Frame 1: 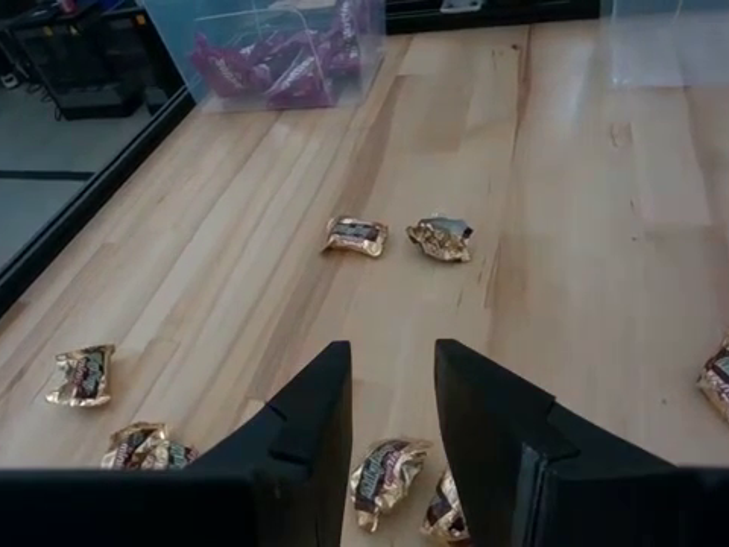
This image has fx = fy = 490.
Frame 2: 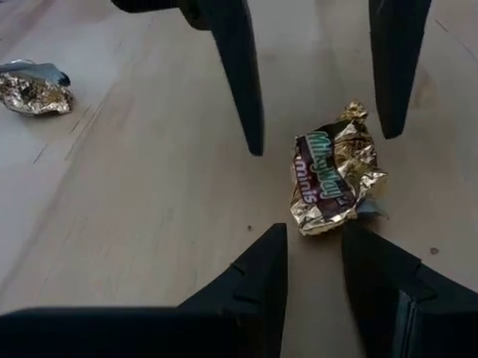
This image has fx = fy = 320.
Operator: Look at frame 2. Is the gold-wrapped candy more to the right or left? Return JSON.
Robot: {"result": "left"}
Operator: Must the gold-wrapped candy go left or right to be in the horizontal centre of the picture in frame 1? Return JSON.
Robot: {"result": "right"}
